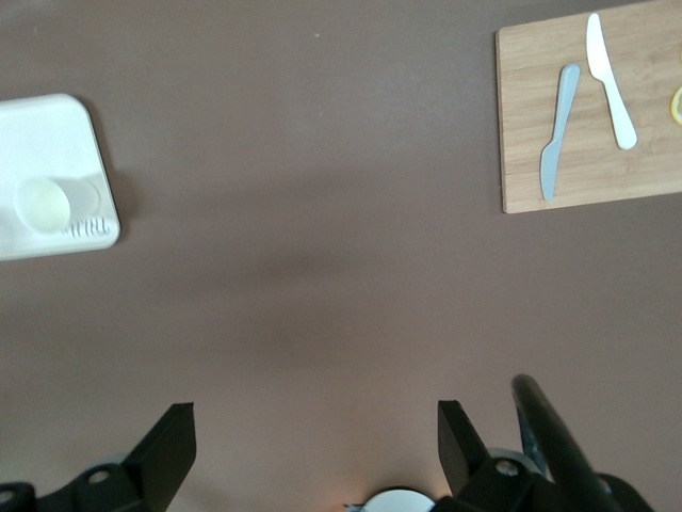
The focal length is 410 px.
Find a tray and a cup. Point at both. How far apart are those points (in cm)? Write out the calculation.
Tray: at (53, 139), depth ~ 59.3 cm
Cup: at (43, 203), depth ~ 54.0 cm
Offset in the image plane ~ 10.3 cm
Depth offset = 59.3 - 54.0 = 5.3 cm
Total distance = sqrt(offset in the image plane**2 + depth offset**2) = sqrt(10.3**2 + 5.3**2) = 11.6 cm
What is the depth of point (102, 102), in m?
0.579
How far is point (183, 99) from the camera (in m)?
0.572
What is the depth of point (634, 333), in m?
0.631
